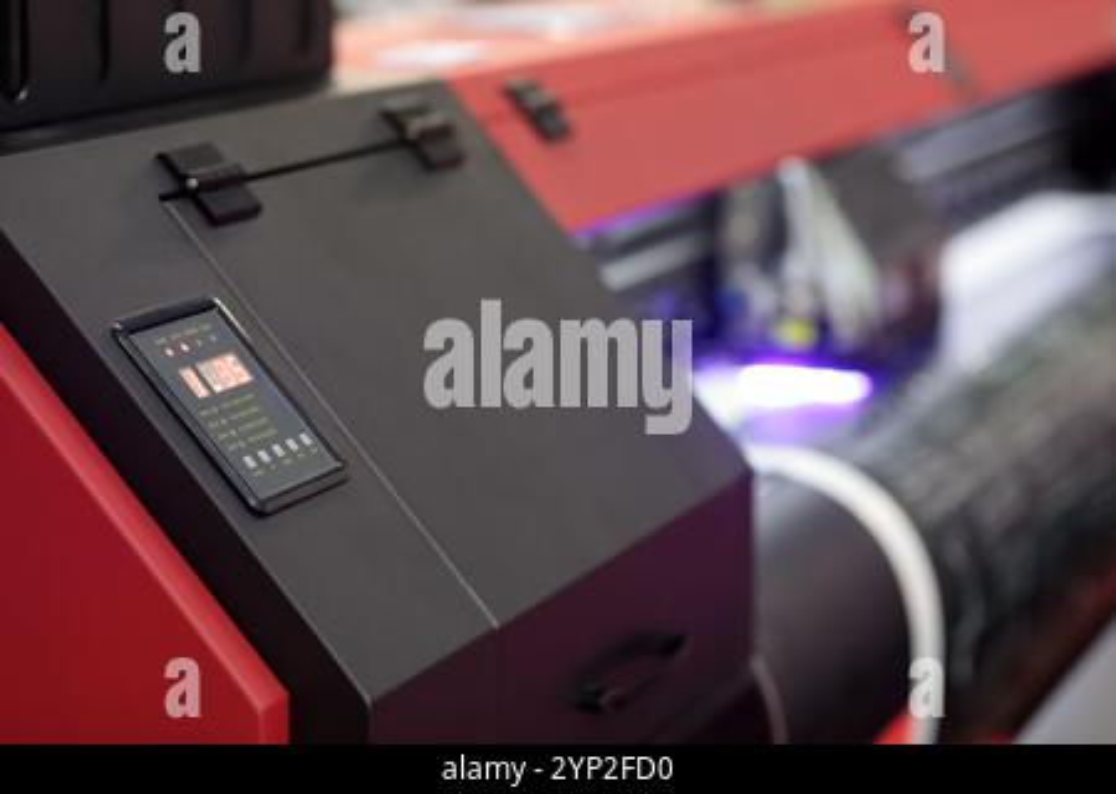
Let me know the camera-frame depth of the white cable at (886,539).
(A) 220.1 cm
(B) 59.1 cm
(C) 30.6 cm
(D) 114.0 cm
(A)
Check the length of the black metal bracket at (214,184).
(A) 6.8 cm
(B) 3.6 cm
(A)
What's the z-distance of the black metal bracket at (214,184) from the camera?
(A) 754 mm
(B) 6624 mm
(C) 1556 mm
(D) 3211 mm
(C)
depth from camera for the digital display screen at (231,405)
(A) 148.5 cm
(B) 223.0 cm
(A)
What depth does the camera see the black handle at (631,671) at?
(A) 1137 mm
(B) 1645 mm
(B)
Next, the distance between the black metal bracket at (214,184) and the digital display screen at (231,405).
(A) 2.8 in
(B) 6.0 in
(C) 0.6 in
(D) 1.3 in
(B)
